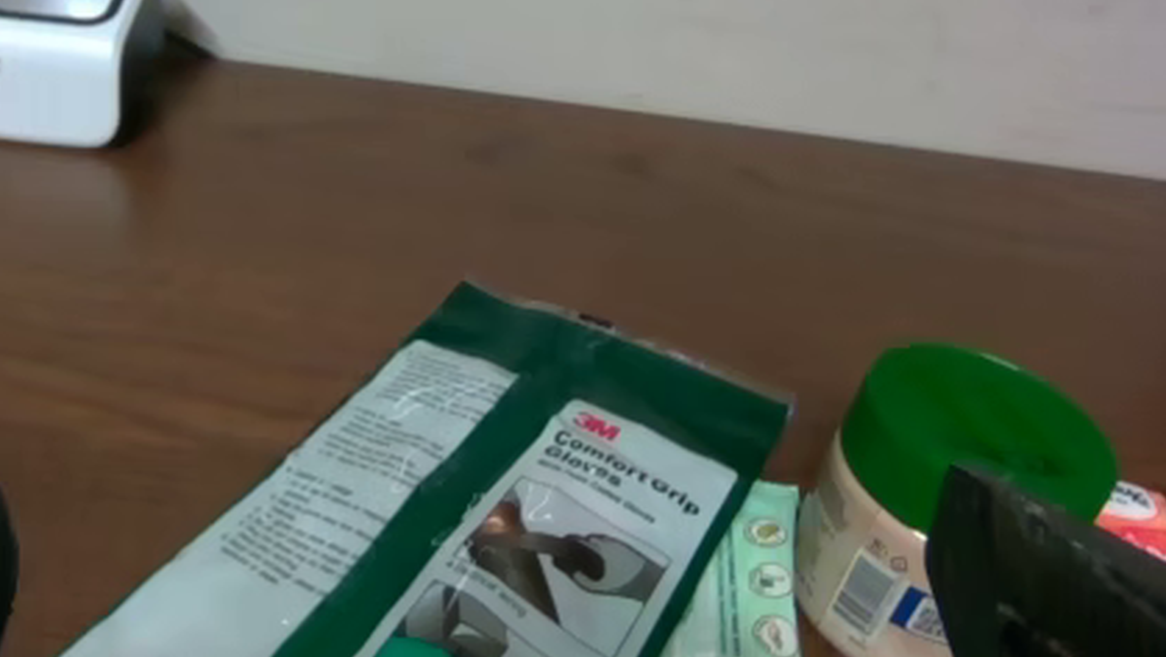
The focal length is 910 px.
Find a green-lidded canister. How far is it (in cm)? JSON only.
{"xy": [950, 407], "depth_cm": 25.4}
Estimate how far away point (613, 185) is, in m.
0.527
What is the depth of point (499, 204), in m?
0.493
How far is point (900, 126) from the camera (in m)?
0.616
